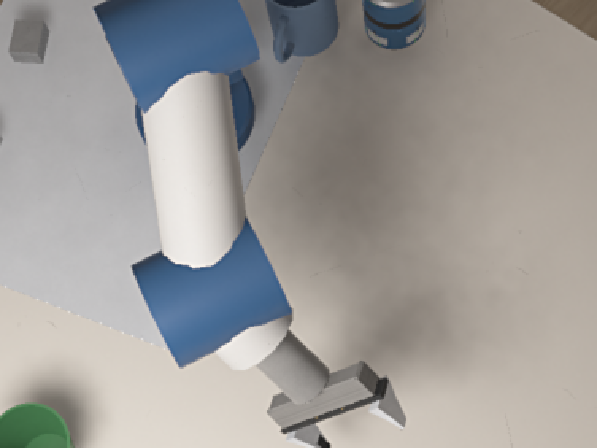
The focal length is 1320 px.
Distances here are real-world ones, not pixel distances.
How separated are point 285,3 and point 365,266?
35.2 centimetres

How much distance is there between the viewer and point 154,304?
1186 millimetres

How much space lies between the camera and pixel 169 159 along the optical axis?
1.175 meters

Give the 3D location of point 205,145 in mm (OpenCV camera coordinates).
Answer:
(-83, -70, 1170)

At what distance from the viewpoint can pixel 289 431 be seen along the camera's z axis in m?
1.337

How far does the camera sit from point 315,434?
53.23 inches

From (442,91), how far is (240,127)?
244 mm

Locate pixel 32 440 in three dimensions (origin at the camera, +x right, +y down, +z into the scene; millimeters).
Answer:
(-293, 239, 1457)

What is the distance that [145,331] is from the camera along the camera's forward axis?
1.491 meters

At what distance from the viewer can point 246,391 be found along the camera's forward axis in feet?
4.782

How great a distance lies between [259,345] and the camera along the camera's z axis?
4.022 ft

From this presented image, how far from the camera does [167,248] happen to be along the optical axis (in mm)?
1207

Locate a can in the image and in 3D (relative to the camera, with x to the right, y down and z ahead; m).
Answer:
(392,0), at (0.107, -0.252, 1.488)
